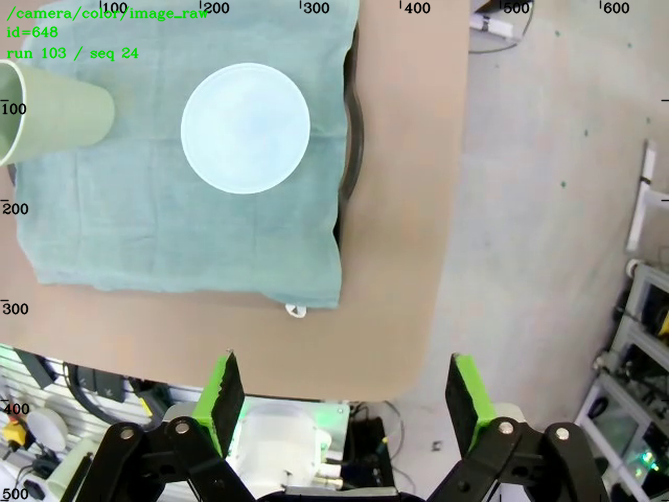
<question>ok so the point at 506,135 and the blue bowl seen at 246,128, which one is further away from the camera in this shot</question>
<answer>the point at 506,135</answer>
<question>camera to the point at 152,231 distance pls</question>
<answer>0.373 metres</answer>
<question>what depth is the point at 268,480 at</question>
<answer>0.468 metres</answer>
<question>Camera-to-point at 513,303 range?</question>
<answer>1.440 metres</answer>
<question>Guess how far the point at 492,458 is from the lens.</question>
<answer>0.082 metres</answer>
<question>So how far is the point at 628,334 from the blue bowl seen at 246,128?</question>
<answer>1.777 metres</answer>
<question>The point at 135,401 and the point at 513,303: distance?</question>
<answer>1.380 metres</answer>
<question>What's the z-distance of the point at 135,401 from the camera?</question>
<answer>0.628 metres</answer>
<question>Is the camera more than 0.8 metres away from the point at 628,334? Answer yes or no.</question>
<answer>yes</answer>
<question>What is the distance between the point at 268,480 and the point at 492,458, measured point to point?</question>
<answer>0.486 metres</answer>
